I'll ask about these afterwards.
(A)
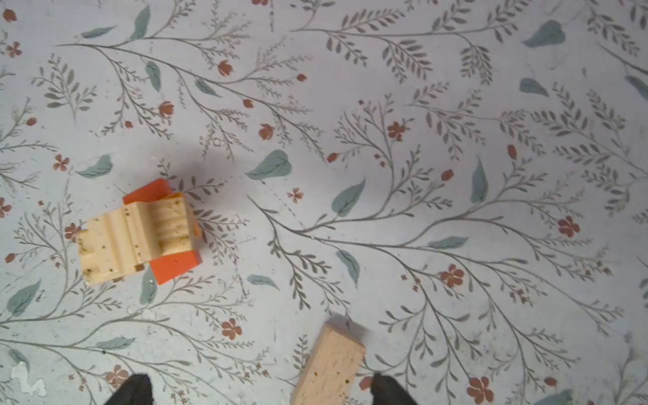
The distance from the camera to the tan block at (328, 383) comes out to 0.230 metres.
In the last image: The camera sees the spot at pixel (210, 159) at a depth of 0.241 metres.
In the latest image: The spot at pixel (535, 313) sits 0.272 metres from the camera.
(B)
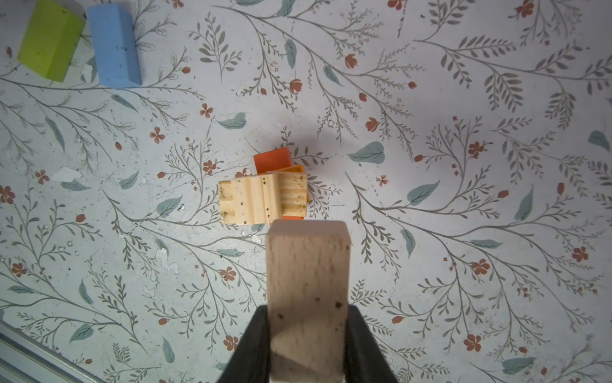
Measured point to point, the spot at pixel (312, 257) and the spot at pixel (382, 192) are 0.157 metres apart.
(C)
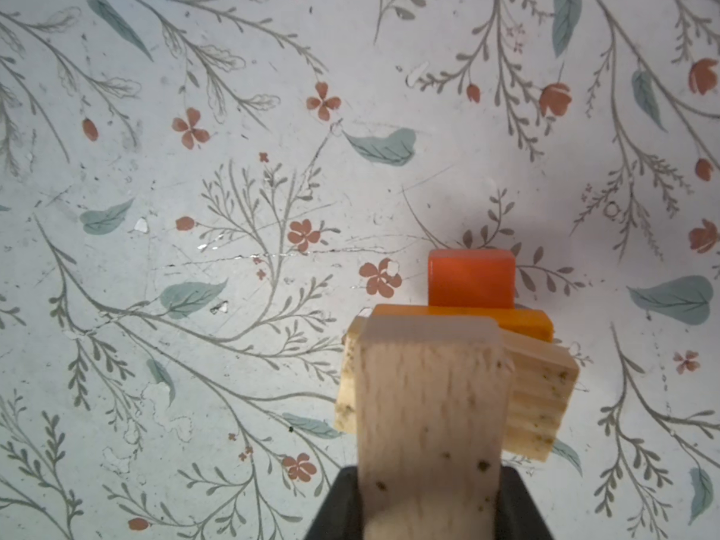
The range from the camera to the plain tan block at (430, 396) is 0.076 metres.
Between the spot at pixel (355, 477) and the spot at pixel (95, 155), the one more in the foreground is the spot at pixel (355, 477).
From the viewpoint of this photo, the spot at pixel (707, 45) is 0.122 metres away.
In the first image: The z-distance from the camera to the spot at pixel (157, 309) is 0.227 metres.
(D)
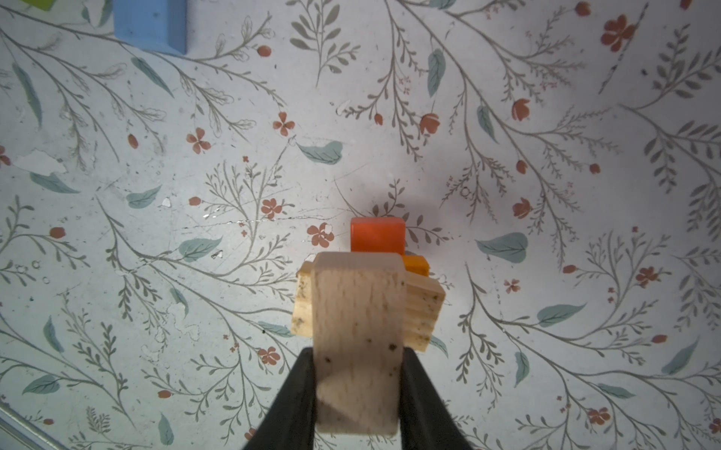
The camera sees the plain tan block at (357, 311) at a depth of 0.077 metres.
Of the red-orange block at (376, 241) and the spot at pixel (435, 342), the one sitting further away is the spot at pixel (435, 342).
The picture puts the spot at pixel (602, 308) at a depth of 0.172 metres.
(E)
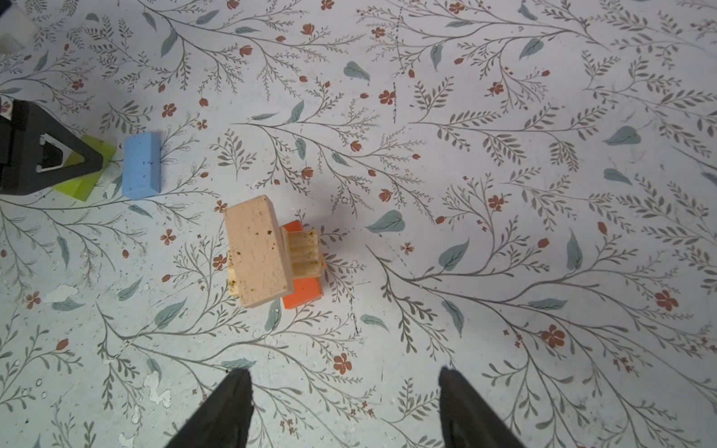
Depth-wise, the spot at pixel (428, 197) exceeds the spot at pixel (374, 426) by 0.047 metres.
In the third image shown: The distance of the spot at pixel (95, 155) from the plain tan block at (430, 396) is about 0.174 metres.
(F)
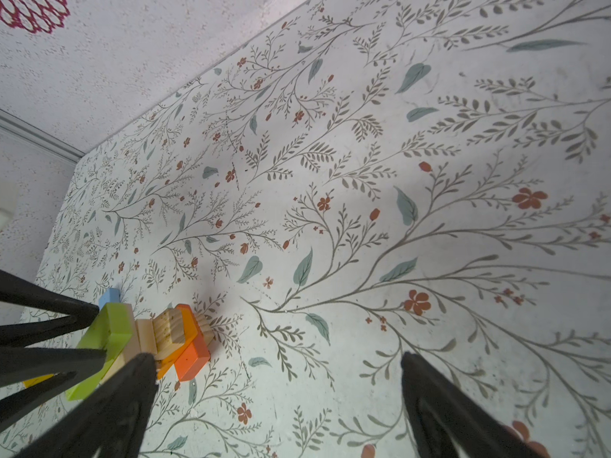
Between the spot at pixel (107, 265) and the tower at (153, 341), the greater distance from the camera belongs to the spot at pixel (107, 265).
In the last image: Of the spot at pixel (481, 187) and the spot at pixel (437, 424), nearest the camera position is the spot at pixel (437, 424).
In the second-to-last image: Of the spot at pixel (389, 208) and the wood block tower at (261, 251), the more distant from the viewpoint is the spot at pixel (389, 208).
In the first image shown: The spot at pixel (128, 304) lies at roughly 0.224 metres from the camera.
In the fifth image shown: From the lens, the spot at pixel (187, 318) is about 0.257 metres away.
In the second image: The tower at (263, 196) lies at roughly 0.146 metres from the camera.
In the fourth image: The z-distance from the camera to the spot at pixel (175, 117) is 0.155 metres.
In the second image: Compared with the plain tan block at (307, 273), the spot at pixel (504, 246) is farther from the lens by 0.137 metres.
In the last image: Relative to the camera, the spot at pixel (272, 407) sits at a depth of 0.206 metres.
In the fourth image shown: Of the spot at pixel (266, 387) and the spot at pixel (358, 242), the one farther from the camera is the spot at pixel (266, 387).
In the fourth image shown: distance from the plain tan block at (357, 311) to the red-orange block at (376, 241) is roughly 0.061 metres
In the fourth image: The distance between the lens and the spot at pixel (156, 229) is 0.169 metres.
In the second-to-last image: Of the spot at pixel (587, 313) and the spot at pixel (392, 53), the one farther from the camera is the spot at pixel (392, 53).
